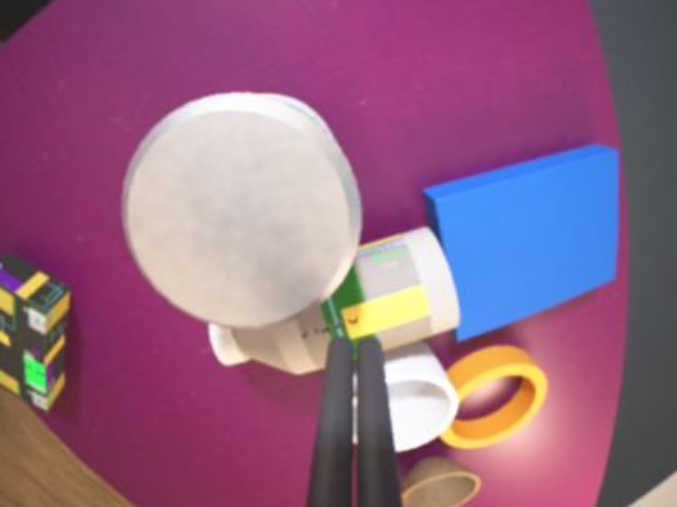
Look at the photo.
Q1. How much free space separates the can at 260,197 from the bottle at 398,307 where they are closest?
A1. about 1.8 cm

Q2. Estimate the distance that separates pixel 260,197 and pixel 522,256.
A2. about 17.6 cm

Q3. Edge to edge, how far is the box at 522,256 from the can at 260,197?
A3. about 5.2 cm

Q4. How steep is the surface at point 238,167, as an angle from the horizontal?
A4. about 0 deg

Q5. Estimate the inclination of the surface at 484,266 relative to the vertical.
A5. about 90 deg

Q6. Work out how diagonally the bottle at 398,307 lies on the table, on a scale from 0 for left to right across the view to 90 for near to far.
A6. about 16 deg

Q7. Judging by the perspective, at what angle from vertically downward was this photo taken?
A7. about 24 deg

